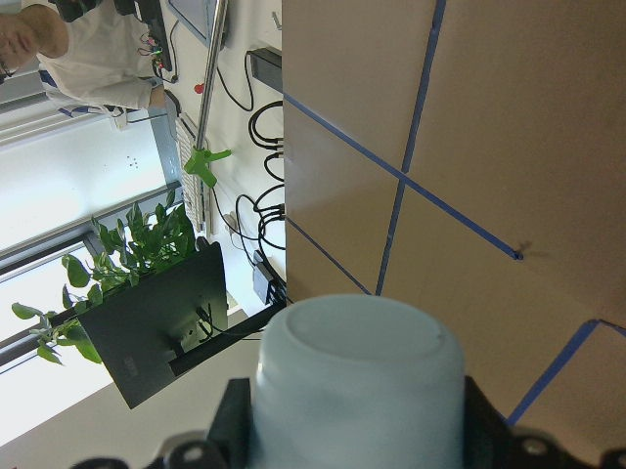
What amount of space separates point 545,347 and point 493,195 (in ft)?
0.564

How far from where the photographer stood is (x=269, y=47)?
0.764 meters

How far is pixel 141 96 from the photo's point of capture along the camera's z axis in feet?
5.069

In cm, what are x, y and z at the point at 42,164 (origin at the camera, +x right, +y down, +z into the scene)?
(-197.0, -50.6, 328.0)

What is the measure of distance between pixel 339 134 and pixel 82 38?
1.100 meters

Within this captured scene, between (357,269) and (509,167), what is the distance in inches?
13.18

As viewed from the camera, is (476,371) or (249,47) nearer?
(476,371)

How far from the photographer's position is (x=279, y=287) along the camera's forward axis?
1.176 m

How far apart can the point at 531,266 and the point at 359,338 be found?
1.243ft

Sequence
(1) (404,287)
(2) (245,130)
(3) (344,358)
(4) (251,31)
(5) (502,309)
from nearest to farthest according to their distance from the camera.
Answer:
1. (3) (344,358)
2. (5) (502,309)
3. (1) (404,287)
4. (4) (251,31)
5. (2) (245,130)

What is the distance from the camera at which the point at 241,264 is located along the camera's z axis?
1.378 m

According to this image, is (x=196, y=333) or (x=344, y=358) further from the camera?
(x=196, y=333)

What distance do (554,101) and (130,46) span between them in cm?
138.2

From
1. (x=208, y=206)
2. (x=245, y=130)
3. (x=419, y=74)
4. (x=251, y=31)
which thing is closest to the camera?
(x=419, y=74)

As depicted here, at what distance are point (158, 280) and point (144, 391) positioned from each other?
0.411m

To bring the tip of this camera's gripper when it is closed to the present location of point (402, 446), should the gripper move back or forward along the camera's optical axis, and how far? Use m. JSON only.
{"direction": "back", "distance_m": 0.053}

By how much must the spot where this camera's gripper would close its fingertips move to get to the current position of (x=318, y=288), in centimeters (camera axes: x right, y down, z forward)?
(-0.6, 4.5, 69.6)

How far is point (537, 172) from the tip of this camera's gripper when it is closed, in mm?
315

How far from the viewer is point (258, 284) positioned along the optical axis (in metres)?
1.269

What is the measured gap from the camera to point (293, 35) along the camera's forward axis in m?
0.580

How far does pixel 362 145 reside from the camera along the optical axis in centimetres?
56.8

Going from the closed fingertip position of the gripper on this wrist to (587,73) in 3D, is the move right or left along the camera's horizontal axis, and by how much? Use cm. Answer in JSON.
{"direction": "right", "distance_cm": 18.5}

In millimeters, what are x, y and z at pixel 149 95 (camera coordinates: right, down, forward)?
(-568, -478, 1558)

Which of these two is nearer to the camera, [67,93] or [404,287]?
[404,287]

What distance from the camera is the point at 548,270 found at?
0.429 metres

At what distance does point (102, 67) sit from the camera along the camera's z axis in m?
1.393

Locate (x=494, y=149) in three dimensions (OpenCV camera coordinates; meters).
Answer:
(0.165, -0.078, 0.418)
